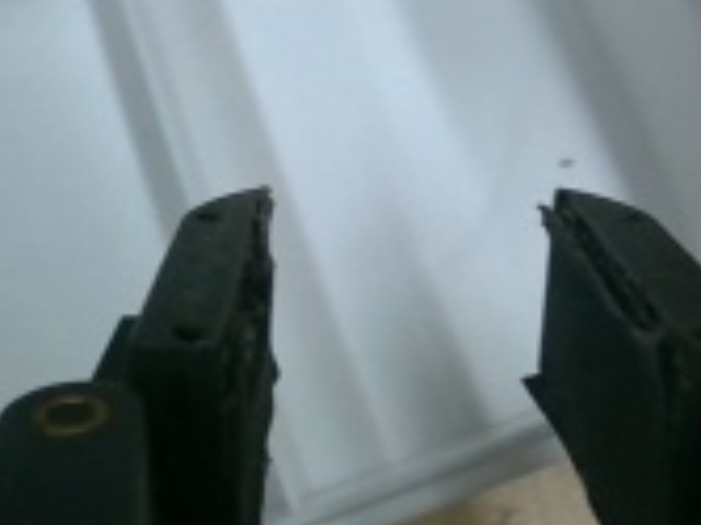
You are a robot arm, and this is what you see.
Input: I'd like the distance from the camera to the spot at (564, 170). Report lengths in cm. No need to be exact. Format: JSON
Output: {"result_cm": 15}
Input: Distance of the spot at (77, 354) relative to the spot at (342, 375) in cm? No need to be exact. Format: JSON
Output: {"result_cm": 4}
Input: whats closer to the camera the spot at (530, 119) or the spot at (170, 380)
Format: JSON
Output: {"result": "spot at (170, 380)"}
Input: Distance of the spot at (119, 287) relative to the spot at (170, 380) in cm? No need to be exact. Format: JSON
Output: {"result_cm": 8}
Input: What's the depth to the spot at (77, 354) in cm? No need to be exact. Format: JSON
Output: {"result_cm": 15}
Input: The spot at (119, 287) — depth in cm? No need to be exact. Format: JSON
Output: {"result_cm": 15}
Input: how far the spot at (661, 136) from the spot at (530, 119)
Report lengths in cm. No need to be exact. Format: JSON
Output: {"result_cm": 2}
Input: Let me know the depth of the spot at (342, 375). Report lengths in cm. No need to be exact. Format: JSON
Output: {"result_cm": 14}
